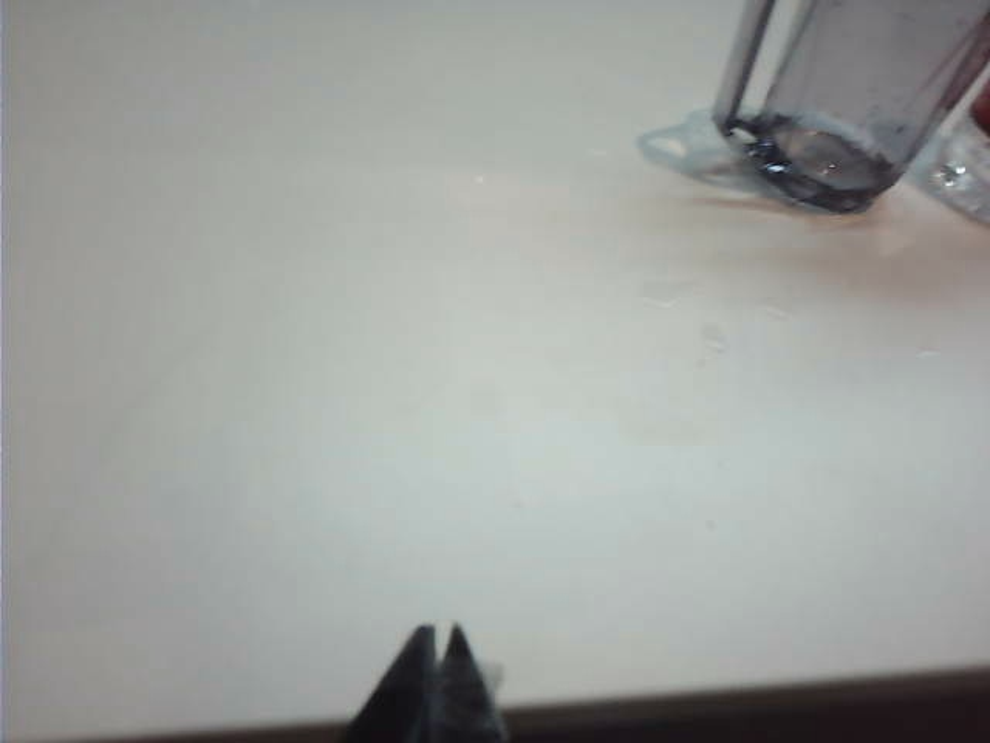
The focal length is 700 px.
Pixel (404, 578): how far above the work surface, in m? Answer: About 0.000 meters.
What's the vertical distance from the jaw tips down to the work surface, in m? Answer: About 0.091 meters.
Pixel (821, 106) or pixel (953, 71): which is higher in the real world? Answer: Pixel (953, 71).
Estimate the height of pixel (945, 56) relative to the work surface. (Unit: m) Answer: About 0.079 meters.
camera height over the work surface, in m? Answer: About 0.189 meters.
